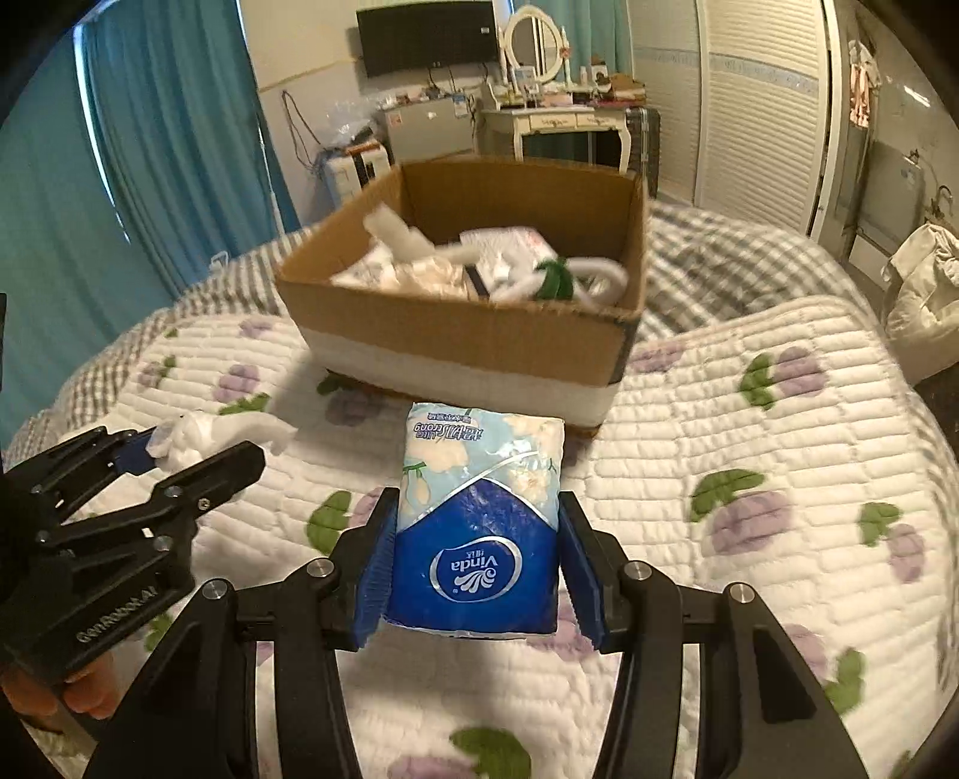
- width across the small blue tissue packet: 4.7 centimetres
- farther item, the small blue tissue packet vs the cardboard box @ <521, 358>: The cardboard box
